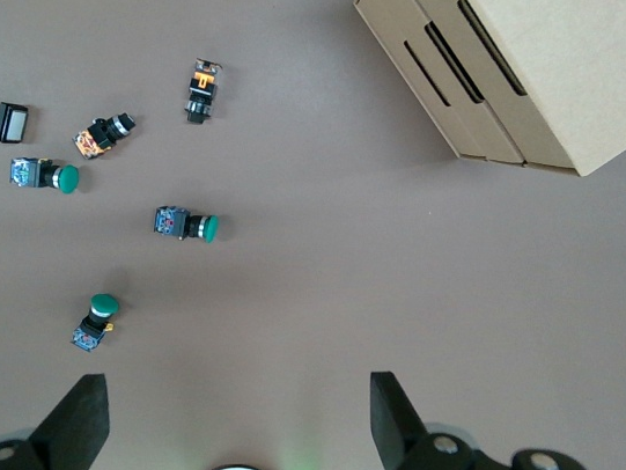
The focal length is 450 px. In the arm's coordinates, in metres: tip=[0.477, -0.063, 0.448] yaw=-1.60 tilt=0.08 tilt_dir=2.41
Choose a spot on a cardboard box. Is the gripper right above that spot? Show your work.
Cardboard box: at (509, 35)
Where the gripper would land: (274, 202)
Offset right in the image ≈ 0.180 m
Offset up in the image ≈ 0.160 m
Image right, in the arm's axes = (cos(yaw), sin(yaw)) = (cos(-1.60), sin(-1.60)) = (-0.029, -1.000)
Image up, in the arm's axes = (-sin(yaw), cos(yaw)) = (1.000, -0.029)
Move = offset right × image right + offset up × image up = 0.180 × (-0.029, -1.000) + 0.160 × (1.000, -0.029) = (0.155, -0.185) m
Target = tip + move = (0.477, -0.063) + (0.155, -0.185) = (0.632, -0.248) m
Distance to move = √(0.155² + (-0.185)²) = 0.241 m
Lined up (within 0.02 m)? 0.241 ≥ 0.02, so no
